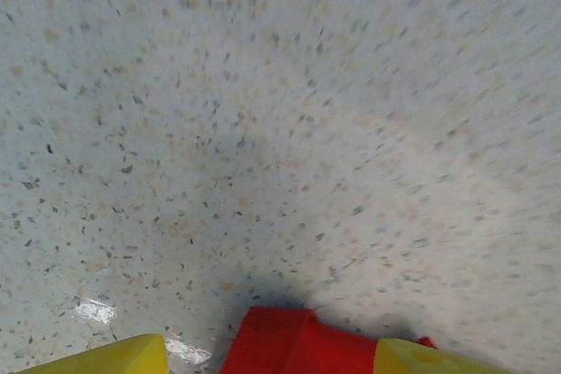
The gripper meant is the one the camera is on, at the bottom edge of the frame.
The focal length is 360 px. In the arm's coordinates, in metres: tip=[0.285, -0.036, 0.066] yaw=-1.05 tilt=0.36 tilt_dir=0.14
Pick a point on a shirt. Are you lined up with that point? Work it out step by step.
Shirt: at (293, 373)
Going straight down, the gripper lands at: (251, 287)
Error right in the image ≈ 0.012 m
Error up in the image ≈ -0.027 m
Image right, in the arm's axes = (cos(yaw), sin(yaw)) = (cos(-1.05), sin(-1.05)) = (0.498, -0.867)
Image up, in the arm's axes = (-sin(yaw), cos(yaw)) = (0.867, 0.498)
Move = error right × image right + error up × image up = 0.012 × (0.498, -0.867) + (-0.027) × (0.867, 0.498) = (-0.017, -0.024) m
New position = tip + move = (0.285, -0.036) + (-0.017, -0.024) = (0.268, -0.060) m
Length of the move = √((-0.017)² + (-0.024)²) = 0.029 m
Lined up (within 0.02 m)? 0.029 ≥ 0.02, so no
